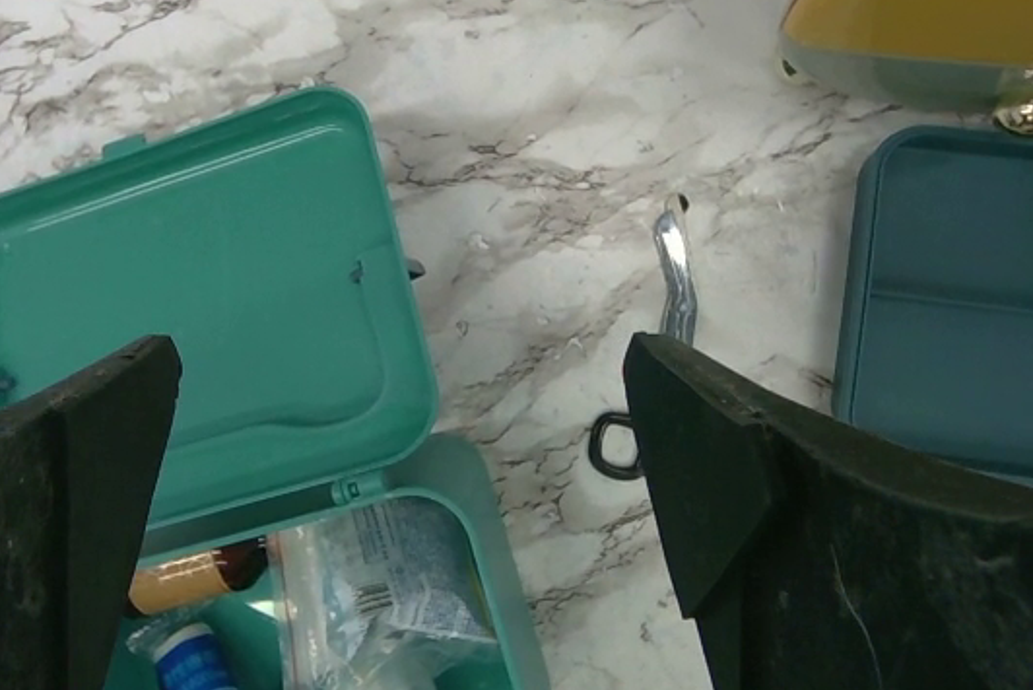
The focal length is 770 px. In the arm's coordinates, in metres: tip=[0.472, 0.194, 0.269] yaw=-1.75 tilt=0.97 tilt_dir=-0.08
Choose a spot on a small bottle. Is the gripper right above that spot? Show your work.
Small bottle: pixel (212, 572)
Going straight down, the gripper lands at: (485, 326)
Offset right in the image ≈ -0.128 m
Offset up in the image ≈ -0.116 m
Image right, in the arm's axes = (cos(yaw), sin(yaw)) = (cos(-1.75), sin(-1.75)) = (-0.178, -0.984)
Image up, in the arm's axes = (-sin(yaw), cos(yaw)) = (0.984, -0.178)
Move = offset right × image right + offset up × image up = -0.128 × (-0.178, -0.984) + (-0.116) × (0.984, -0.178) = (-0.091, 0.147) m
Target = tip + move = (0.472, 0.194) + (-0.091, 0.147) = (0.381, 0.341) m
Length of the move = √((-0.091)² + 0.147²) = 0.173 m
Lined up (within 0.02 m)? 0.173 ≥ 0.02, so no
